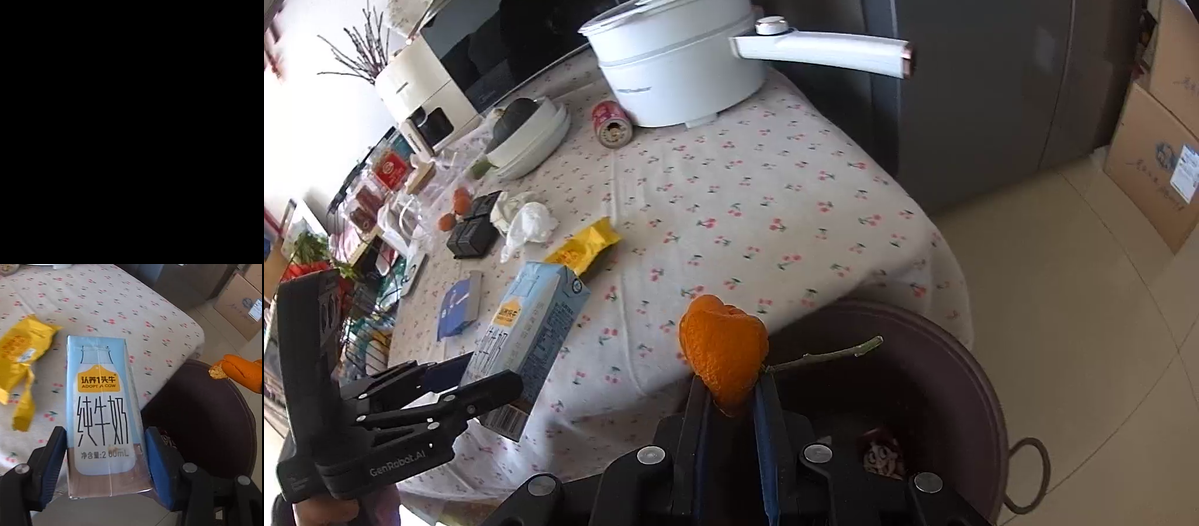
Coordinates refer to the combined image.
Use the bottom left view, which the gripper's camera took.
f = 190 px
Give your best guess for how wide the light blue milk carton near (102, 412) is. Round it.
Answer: 4 cm
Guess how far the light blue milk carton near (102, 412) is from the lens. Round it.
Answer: 11 cm
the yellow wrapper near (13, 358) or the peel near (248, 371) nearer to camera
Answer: the peel
